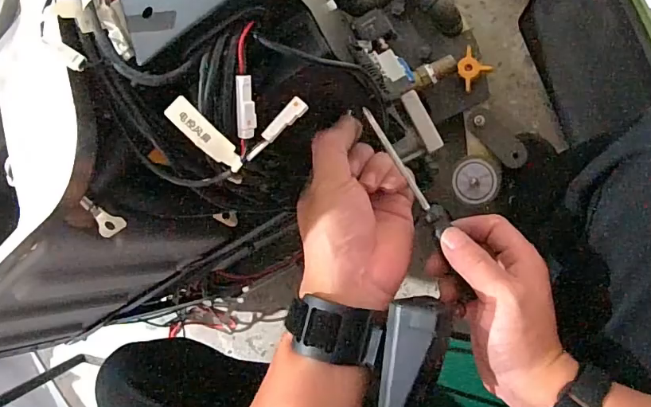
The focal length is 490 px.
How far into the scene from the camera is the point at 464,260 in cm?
28.4

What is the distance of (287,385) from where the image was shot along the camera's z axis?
0.273 metres

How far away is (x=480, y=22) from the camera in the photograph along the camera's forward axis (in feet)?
2.494

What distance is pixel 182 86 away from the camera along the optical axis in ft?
0.762

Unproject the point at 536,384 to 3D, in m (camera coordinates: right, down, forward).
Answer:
(0.120, 0.108, 0.256)

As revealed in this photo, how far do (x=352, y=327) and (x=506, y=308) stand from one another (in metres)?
0.089

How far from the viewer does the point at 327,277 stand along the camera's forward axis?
0.946 feet

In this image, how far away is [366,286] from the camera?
28.7cm

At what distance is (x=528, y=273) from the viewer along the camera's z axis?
11.13 inches

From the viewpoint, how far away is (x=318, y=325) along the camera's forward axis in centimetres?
27.6

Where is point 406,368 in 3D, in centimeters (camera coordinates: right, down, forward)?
(4.2, 9.1, 25.9)

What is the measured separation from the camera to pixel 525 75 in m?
0.728

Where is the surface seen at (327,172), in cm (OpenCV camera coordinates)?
(0.1, -1.9, 29.7)
